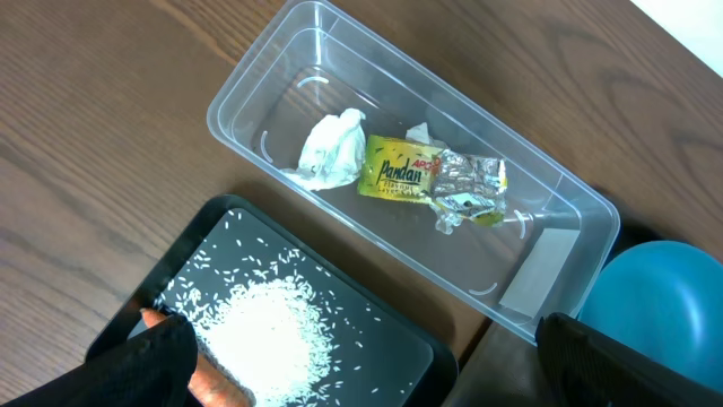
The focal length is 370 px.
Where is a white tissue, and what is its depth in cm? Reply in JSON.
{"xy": [334, 146], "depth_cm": 32.6}
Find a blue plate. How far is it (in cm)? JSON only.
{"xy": [653, 304], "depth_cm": 40.5}
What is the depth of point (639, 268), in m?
0.399
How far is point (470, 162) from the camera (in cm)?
32.0
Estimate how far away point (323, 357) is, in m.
0.348
